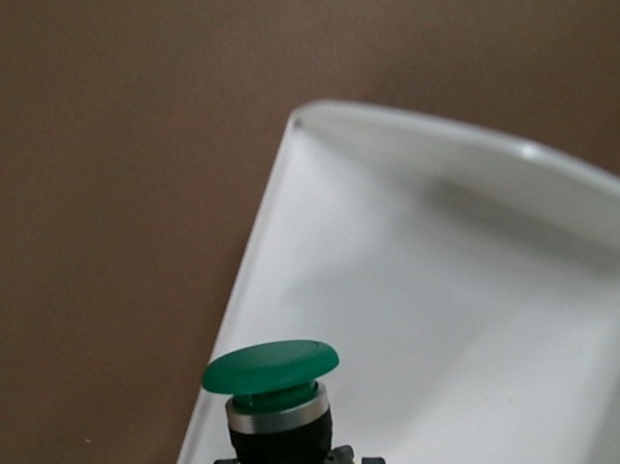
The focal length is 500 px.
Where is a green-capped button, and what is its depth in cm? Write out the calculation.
Position in the image: (270, 377)
Edge pixels: (204, 387), (334, 368)
Span in pixels = √((334 − 204)² + (387 − 368)²) = 131 px
Physical span ≈ 3.5 cm
Depth = focal length × physical span ÷ span in pixels = 500 × 3.5 ÷ 131 = 13.4 cm
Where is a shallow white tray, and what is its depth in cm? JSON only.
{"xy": [530, 316], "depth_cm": 22.6}
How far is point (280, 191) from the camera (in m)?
0.20
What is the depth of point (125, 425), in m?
0.28
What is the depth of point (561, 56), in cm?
29.4
